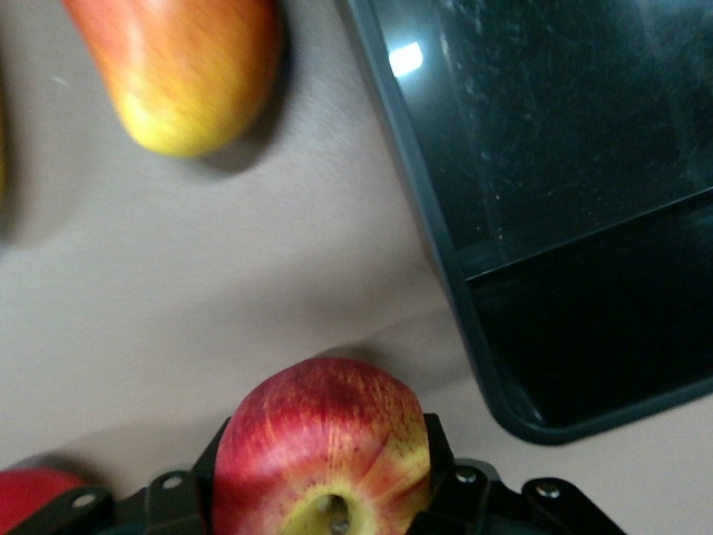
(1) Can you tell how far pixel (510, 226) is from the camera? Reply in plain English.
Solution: The distance from the camera to pixel (510, 226) is 17.3 cm.
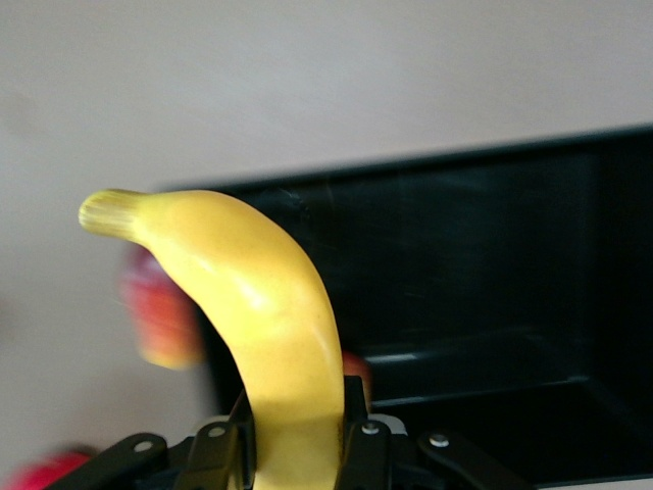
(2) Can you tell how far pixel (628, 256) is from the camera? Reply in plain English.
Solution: The distance from the camera to pixel (628, 256) is 30.7 cm.
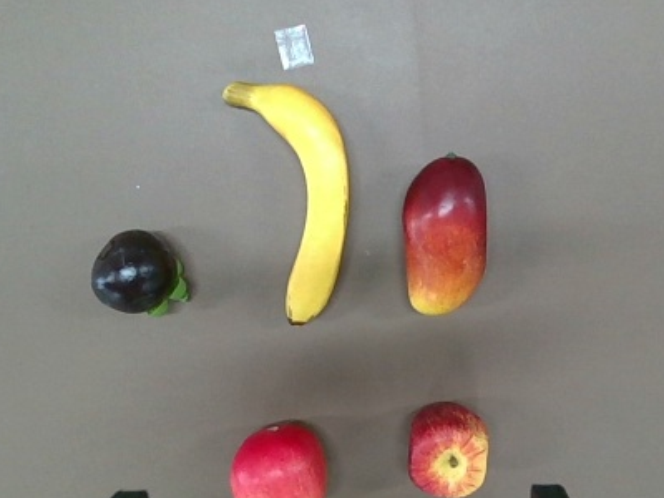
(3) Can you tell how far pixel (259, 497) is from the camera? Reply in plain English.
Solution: The distance from the camera to pixel (259, 497) is 49.0 cm.
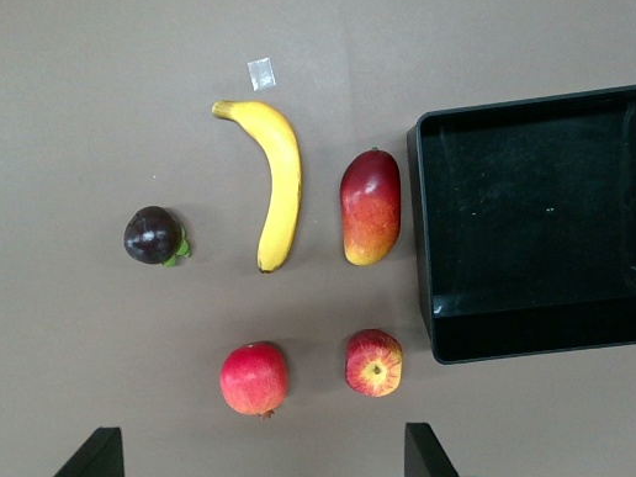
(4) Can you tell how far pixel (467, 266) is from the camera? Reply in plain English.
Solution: The distance from the camera to pixel (467, 266) is 55.1 cm.
